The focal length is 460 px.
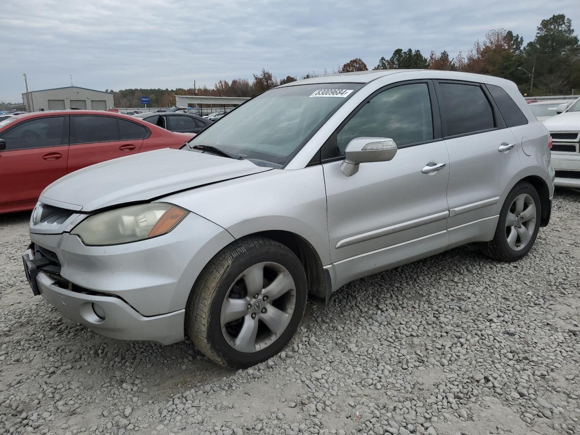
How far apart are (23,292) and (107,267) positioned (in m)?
2.09

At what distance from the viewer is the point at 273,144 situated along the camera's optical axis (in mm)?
3033

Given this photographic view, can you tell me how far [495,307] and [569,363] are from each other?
771 millimetres

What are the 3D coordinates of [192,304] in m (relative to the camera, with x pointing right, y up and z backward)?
(-0.52, -0.46, -2.44)

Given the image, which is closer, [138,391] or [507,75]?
[138,391]

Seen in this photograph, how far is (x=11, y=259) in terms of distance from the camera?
4.69 meters

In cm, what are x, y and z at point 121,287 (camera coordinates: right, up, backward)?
(-82, -34, -222)

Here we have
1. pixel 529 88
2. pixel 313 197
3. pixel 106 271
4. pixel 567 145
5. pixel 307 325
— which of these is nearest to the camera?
pixel 106 271

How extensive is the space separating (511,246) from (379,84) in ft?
6.78

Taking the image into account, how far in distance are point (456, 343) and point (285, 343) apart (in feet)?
3.66

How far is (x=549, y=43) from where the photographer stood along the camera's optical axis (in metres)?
67.9

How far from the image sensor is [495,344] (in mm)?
2947

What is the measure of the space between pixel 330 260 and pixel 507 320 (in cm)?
143

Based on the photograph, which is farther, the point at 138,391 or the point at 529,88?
the point at 529,88

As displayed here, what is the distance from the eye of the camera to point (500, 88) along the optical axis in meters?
4.11

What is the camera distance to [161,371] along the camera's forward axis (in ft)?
9.00

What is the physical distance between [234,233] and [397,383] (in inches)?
48.8

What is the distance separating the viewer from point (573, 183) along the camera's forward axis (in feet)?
22.4

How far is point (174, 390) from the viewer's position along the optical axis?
255 centimetres

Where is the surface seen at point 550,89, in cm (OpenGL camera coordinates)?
(3272, 1603, -5772)

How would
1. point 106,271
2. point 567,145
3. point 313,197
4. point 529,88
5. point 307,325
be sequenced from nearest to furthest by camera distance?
point 106,271 < point 313,197 < point 307,325 < point 567,145 < point 529,88

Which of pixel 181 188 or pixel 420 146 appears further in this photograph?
pixel 420 146

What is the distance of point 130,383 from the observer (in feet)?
8.61
